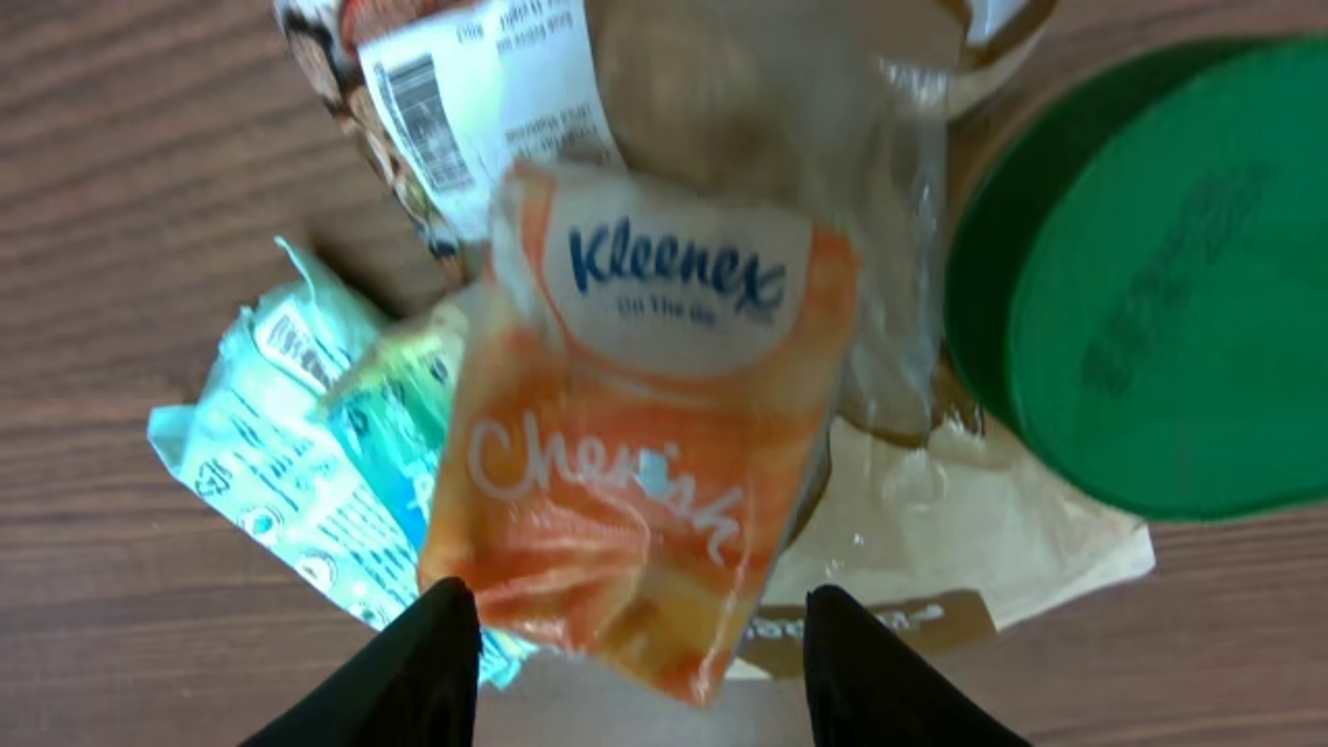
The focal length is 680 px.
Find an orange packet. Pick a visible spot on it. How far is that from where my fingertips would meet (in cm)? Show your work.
Where the fingertips would meet: pixel (656, 618), depth: about 9.5 cm
Orange packet: pixel (660, 333), depth: about 8.9 cm
Ahead = object depth - fingertip depth = 8.9 - 9.5 = -0.6 cm
Right of the fingertips: about 0.1 cm
Down from the fingertips: about -4.0 cm
Straight-line distance = sqrt(ahead^2 + right^2 + down^2) = sqrt((-0.6)^2 + 0.1^2 + (-4.0)^2) = 4.0 cm
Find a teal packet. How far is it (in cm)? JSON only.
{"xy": [245, 445], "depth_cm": 17.3}
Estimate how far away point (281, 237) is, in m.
0.172
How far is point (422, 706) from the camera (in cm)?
6.9
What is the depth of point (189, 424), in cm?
18.0
